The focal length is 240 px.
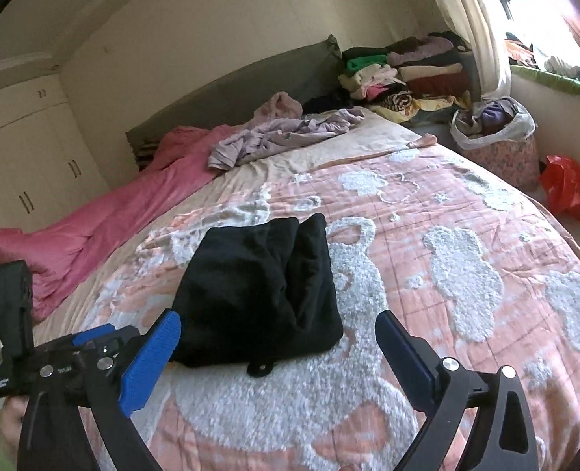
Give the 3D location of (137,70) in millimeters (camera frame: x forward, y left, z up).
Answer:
(1645, 1498, 1702)

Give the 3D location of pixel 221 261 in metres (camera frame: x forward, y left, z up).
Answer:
(0.305, 0.089, -0.034)

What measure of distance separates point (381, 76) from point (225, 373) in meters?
1.695

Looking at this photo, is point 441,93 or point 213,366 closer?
point 213,366

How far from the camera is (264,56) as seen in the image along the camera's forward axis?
168.8cm

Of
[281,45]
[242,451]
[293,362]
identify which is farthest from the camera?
[281,45]

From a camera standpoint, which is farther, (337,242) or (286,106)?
(286,106)

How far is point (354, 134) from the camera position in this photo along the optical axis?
841 mm

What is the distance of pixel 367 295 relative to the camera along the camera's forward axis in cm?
24.8

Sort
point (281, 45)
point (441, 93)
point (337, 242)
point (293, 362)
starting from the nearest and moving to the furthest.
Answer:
1. point (293, 362)
2. point (337, 242)
3. point (441, 93)
4. point (281, 45)

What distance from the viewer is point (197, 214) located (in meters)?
0.682

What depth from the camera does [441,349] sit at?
16.7 cm

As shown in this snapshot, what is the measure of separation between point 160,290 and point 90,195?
2627mm

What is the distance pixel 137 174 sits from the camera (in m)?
2.210

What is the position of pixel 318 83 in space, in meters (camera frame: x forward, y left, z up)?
(1.671, -0.240, 1.232)

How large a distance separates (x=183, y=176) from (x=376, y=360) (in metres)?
1.037

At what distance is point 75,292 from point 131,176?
2.066m

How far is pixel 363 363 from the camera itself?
185 millimetres

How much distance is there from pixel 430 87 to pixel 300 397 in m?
1.735

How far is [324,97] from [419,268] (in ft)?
5.864

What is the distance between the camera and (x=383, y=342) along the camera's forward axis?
95 millimetres

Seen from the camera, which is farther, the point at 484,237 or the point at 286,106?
the point at 286,106

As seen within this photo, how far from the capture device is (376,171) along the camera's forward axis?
0.514 m
